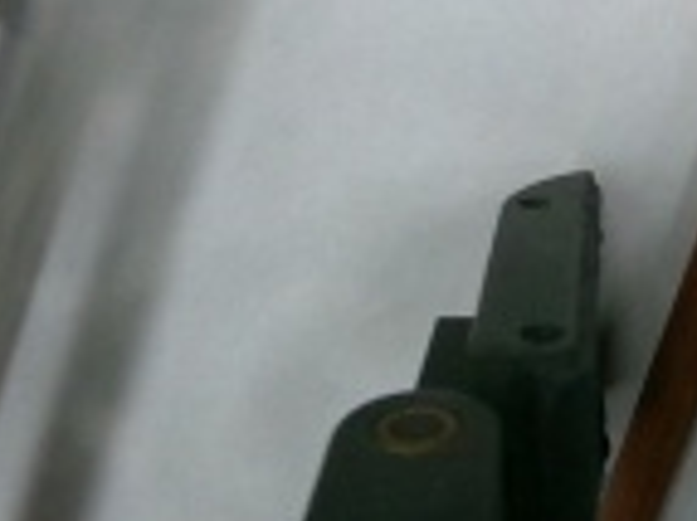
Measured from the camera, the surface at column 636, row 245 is 108 mm away.
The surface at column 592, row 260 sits 83 mm from the camera.
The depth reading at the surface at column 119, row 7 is 119 mm.
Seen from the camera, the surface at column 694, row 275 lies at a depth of 107 mm.
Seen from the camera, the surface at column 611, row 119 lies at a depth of 107 mm.
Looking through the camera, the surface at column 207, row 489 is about 121 mm away.
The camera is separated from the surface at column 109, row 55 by 120 mm.
